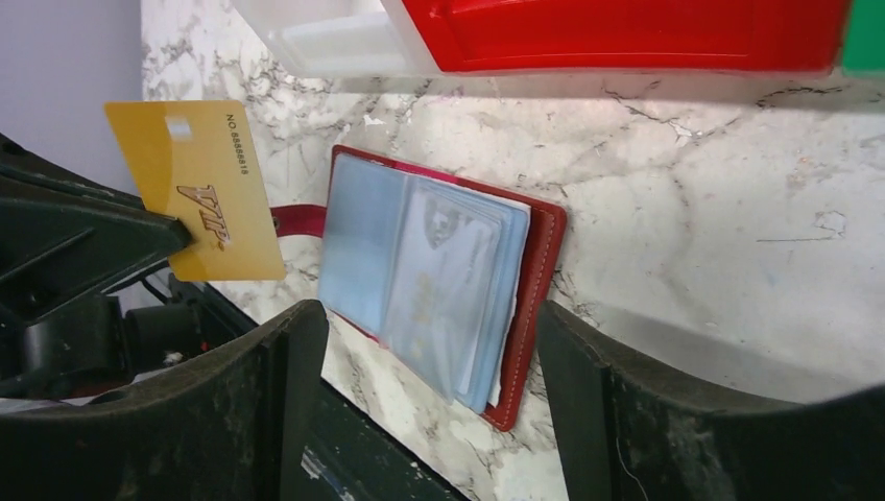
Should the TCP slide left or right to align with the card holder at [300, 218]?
left
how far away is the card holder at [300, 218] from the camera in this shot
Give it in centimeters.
28.5
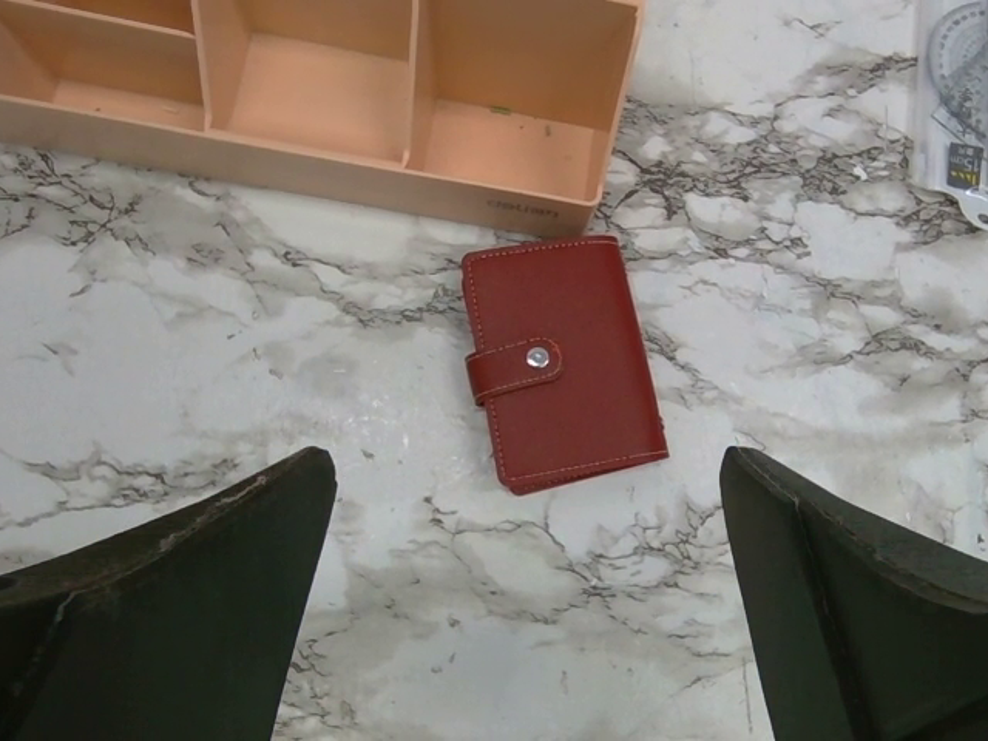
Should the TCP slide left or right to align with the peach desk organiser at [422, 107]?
left
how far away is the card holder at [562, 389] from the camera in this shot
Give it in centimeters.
29.2
